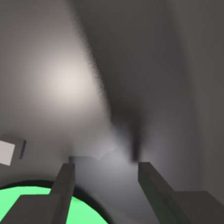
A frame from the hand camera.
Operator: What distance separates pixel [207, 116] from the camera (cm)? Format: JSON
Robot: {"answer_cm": 17.8}
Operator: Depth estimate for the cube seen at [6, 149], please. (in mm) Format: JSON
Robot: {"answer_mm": 144}
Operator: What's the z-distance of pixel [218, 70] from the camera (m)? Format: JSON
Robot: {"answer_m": 0.174}
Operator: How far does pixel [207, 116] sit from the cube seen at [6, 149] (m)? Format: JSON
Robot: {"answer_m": 0.191}
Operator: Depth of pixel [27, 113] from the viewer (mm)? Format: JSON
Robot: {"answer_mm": 161}
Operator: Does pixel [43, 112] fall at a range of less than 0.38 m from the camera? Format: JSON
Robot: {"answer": true}
